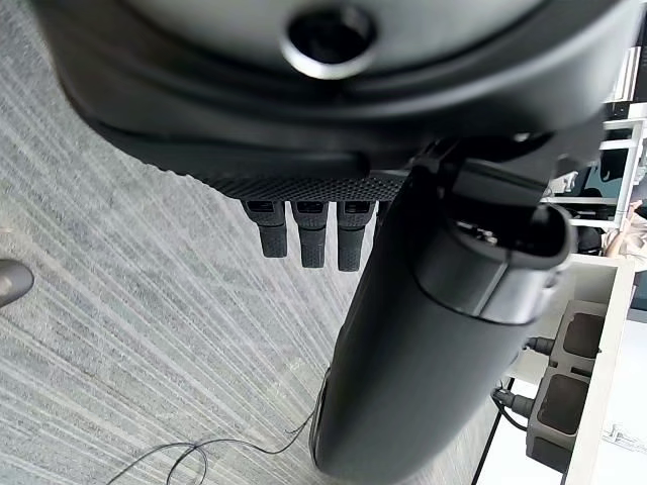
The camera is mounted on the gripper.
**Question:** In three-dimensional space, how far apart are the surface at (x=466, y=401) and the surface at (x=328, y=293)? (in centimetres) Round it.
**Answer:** 90 centimetres

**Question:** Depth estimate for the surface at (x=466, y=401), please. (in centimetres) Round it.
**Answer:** 7 centimetres

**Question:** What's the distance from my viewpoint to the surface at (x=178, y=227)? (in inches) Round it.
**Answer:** 24 inches

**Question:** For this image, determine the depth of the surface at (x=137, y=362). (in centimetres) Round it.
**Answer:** 60 centimetres

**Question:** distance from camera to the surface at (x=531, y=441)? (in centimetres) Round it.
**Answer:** 104 centimetres

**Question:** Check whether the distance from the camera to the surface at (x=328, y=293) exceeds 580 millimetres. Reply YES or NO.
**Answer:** YES

